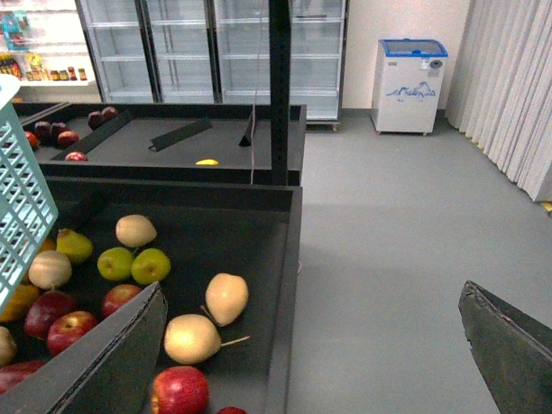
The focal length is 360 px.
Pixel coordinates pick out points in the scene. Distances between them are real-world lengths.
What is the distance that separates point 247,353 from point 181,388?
0.14 meters

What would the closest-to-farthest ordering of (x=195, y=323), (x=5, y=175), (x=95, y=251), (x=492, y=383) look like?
(x=492, y=383) < (x=5, y=175) < (x=195, y=323) < (x=95, y=251)

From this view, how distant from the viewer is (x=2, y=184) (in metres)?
0.36

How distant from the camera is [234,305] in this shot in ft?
2.04

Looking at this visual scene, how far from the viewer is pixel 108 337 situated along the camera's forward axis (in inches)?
2.97

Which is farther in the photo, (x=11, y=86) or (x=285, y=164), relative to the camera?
(x=285, y=164)

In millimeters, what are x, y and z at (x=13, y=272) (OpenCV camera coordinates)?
(-290, 73, 390)

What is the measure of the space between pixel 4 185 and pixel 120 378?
1.259 feet

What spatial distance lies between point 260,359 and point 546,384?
1.813 ft

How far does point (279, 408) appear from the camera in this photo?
42.0 centimetres

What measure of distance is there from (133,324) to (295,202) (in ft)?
2.40

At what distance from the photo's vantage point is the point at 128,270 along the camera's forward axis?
0.70m

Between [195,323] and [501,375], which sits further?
[195,323]

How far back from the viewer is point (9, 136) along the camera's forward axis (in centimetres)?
36.2

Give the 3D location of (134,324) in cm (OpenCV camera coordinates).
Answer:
(-3.2, 2.7, 8.1)

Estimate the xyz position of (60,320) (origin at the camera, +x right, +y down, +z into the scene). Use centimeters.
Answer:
(-30.7, 16.3, 50.6)

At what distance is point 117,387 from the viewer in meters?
0.08

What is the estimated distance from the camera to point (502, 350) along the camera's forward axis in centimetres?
8.2

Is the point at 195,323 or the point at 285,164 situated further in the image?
the point at 285,164

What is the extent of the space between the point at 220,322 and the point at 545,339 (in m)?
0.59

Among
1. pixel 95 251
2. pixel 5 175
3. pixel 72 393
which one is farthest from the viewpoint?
pixel 95 251

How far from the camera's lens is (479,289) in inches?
3.68

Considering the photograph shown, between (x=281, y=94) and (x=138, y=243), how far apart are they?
0.45m
